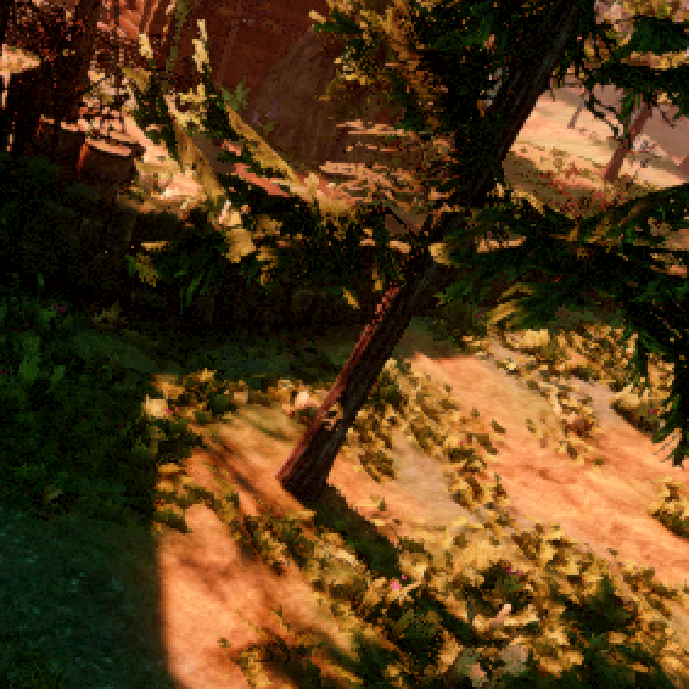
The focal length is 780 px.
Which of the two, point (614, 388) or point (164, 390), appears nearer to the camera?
point (164, 390)

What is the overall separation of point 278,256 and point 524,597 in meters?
3.94

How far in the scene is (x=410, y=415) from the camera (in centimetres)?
919

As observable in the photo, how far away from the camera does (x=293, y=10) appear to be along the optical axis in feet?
76.6

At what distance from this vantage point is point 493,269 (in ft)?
14.6

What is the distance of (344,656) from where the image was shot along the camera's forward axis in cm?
540

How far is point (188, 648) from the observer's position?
469 centimetres

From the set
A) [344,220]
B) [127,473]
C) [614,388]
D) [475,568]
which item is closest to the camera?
[344,220]

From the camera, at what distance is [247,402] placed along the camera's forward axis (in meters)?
7.89

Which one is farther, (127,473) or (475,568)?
(475,568)

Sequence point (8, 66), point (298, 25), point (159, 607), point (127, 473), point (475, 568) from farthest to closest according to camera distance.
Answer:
point (298, 25) > point (8, 66) > point (475, 568) > point (127, 473) > point (159, 607)

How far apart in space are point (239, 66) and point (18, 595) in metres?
21.1

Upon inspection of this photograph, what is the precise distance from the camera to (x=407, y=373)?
10.3 m

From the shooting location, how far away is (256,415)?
7.77 m

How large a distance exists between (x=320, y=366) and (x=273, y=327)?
2.77 ft

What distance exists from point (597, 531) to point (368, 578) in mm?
3439

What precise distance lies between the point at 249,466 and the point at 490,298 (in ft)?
29.9

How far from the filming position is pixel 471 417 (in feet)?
33.1

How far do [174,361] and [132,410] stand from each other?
1237 millimetres

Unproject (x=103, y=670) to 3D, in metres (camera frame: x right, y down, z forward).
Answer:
(-1.42, 1.93, 4.22)

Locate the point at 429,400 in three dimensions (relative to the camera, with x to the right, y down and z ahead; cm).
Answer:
(97, 74, 986)

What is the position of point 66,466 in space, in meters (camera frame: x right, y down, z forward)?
(-2.16, 0.94, 5.75)

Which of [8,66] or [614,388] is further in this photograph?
[8,66]
